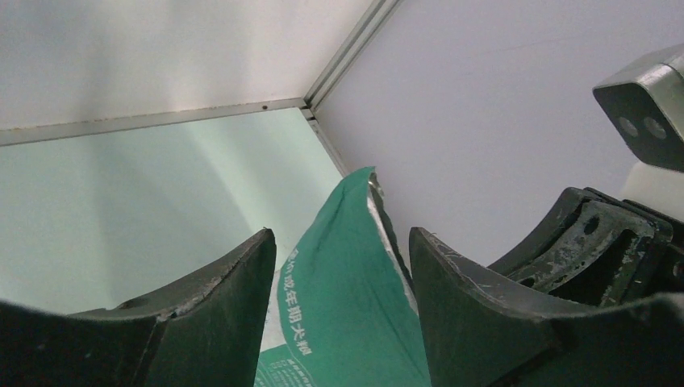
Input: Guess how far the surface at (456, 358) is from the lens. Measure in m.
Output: Roughly 0.085 metres from the viewpoint.
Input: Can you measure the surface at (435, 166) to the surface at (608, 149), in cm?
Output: About 25.8 centimetres.
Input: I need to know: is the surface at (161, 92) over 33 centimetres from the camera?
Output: yes
